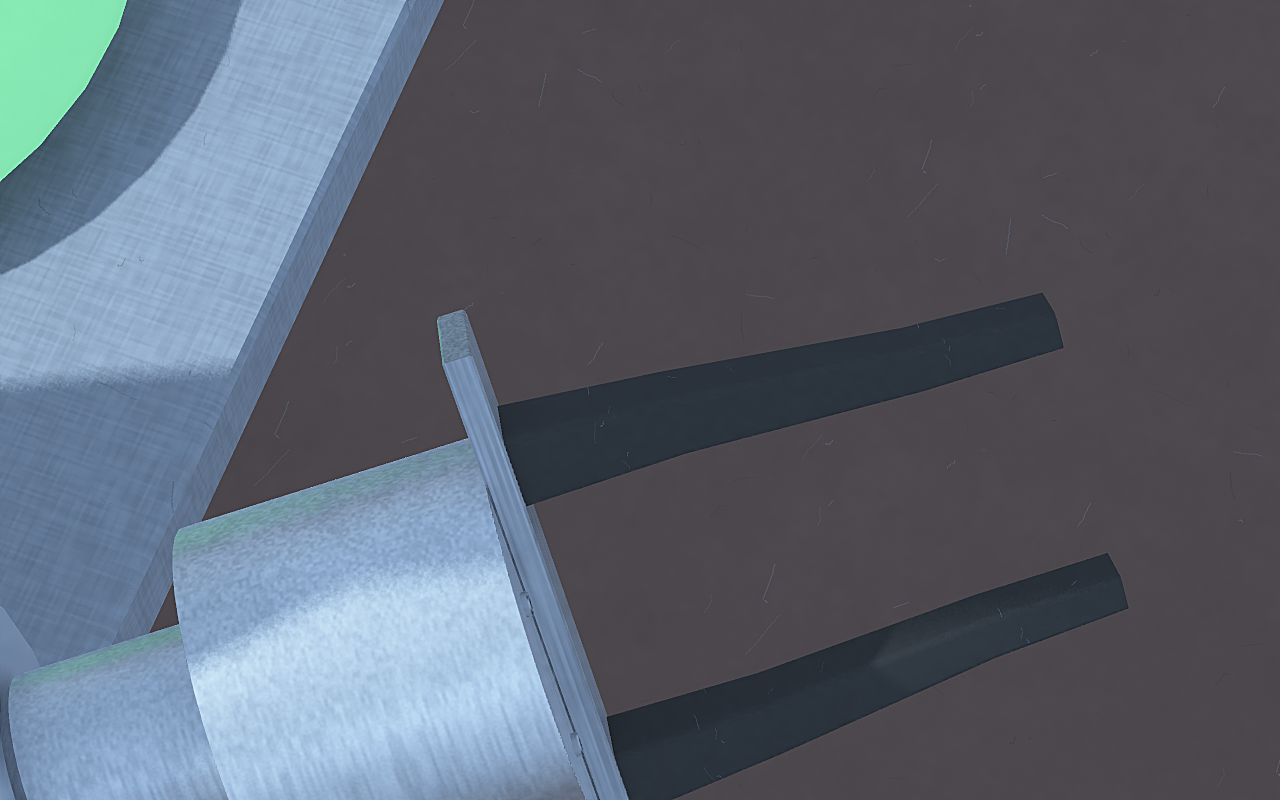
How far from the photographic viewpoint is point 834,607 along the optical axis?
1748 mm

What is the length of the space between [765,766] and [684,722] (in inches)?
43.58

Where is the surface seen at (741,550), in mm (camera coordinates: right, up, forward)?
(61, -90, 1763)

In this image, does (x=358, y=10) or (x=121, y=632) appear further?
(x=358, y=10)

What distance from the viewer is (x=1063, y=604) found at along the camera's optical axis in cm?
60.5

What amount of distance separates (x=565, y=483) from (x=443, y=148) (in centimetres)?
132.2

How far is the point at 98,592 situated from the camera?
0.753m

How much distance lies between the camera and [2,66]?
2.651 feet

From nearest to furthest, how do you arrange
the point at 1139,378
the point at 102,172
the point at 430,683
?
the point at 430,683, the point at 102,172, the point at 1139,378

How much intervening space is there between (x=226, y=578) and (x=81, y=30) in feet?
0.913

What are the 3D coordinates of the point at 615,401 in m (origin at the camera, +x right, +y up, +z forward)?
(-0.005, 0.000, 0.577)

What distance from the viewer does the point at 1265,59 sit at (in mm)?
1919

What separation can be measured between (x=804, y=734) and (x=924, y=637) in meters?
0.032

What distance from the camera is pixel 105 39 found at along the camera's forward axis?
2.621 ft

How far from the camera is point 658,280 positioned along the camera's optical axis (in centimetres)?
184.3

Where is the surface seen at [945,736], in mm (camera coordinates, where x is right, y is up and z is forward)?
(177, -195, 1713)

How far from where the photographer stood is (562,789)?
573 mm

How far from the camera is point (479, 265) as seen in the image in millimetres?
1846

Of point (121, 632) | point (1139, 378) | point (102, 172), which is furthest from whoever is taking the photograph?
point (1139, 378)

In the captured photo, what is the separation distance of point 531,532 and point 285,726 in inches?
2.40

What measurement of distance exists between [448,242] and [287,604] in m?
1.296

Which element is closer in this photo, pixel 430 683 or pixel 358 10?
pixel 430 683
